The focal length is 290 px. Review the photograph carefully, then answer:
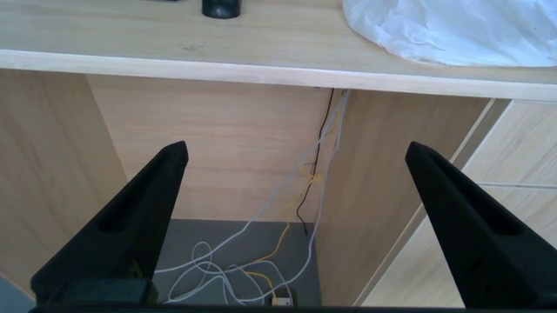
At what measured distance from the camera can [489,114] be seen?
344mm

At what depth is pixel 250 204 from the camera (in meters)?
1.22

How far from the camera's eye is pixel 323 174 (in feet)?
3.51

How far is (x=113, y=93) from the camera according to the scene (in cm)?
84.4

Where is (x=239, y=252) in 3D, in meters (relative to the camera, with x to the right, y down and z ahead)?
(-0.158, 0.386, 1.180)

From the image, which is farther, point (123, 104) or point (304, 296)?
point (304, 296)

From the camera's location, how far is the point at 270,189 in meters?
1.15

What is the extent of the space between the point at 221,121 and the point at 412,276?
0.68 m

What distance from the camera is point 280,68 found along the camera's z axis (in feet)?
0.89

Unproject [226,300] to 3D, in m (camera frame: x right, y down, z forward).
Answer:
(-0.191, 0.526, 1.062)

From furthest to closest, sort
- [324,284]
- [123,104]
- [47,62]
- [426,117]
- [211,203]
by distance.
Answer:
[211,203] > [324,284] > [123,104] > [426,117] > [47,62]

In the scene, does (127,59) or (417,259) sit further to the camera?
(417,259)

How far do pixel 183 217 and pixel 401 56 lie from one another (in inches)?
45.74

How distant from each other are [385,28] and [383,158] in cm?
33.1

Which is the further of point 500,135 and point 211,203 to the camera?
point 211,203

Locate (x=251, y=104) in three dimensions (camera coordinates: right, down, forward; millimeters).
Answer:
(-84, -166, 889)

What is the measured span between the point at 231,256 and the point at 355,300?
57.5 centimetres

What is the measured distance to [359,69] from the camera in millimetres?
282

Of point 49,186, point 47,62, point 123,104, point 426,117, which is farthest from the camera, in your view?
point 123,104

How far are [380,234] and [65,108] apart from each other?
820mm

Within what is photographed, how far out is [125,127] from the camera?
3.047 ft

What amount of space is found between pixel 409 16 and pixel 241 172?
33.03 inches

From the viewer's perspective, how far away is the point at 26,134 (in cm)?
61.5
